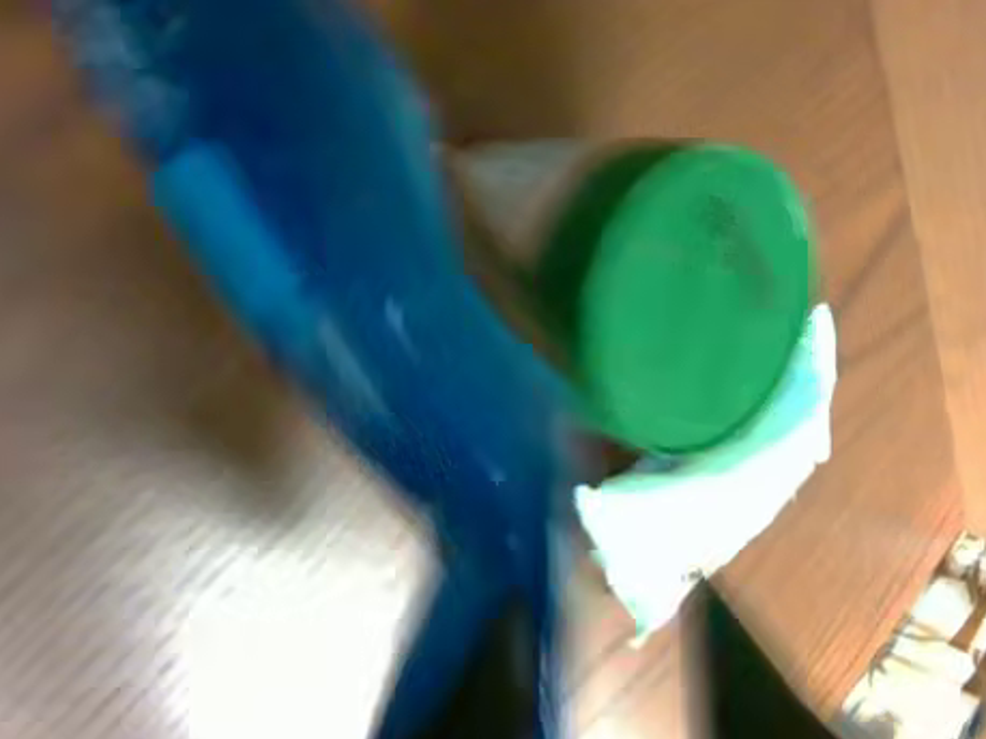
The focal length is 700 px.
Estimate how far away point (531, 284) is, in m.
0.145
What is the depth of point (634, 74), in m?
0.224
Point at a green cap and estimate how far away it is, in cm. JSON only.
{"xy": [675, 265], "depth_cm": 14.0}
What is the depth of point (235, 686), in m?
0.194
